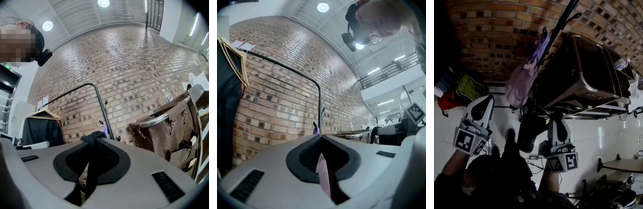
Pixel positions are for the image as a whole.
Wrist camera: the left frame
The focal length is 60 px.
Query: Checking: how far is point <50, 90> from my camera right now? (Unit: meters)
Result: 0.982
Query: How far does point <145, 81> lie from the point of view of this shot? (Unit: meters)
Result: 0.744
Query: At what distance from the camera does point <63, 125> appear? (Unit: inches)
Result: 28.4
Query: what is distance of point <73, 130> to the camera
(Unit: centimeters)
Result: 68.2
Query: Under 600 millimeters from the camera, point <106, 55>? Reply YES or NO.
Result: NO
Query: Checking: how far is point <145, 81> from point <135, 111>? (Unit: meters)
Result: 0.445
